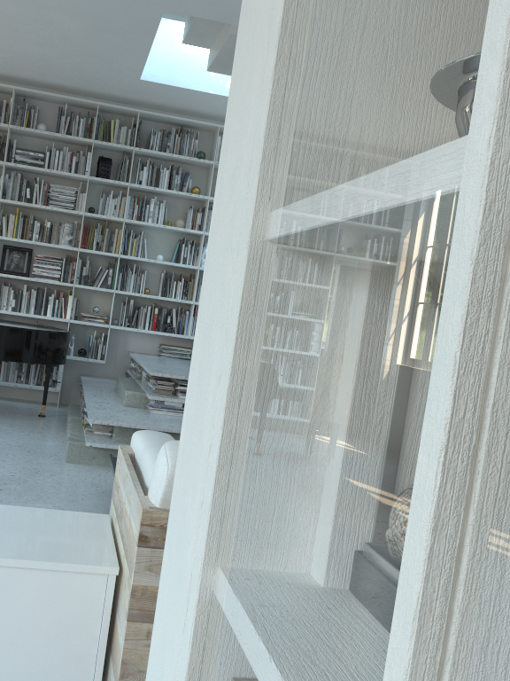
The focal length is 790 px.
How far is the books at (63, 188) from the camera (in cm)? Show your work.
Endpoints: (49, 187), (77, 191)
Actual size ≈ 30.1 cm
Size in pixels = sqrt((77 - 49)^2 + (191 - 187)^2) = 28 px
Distance from the camera = focal length * actual size / size in pixels = 790 * 30.1 / 28 = 849.2 cm
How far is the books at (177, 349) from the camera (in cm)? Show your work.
Endpoints: (159, 348), (192, 349)
Actual size ≈ 35.6 cm
Size in pixels = sqrt((192 - 159)^2 + (349 - 348)^2) = 33 px
Distance from the camera = focal length * actual size / size in pixels = 790 * 35.6 / 33 = 852.2 cm
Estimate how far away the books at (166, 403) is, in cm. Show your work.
Endpoints: (148, 400), (183, 405)
Actual size ≈ 28.4 cm
Size in pixels = sqrt((183 - 148)^2 + (405 - 400)^2) = 35 px
Distance from the camera = focal length * actual size / size in pixels = 790 * 28.4 / 35 = 641.0 cm
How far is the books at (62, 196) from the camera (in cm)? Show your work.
Endpoints: (48, 194), (75, 196)
Actual size ≈ 28.1 cm
Size in pixels = sqrt((75 - 48)^2 + (196 - 194)^2) = 27 px
Distance from the camera = focal length * actual size / size in pixels = 790 * 28.1 / 27 = 822.2 cm
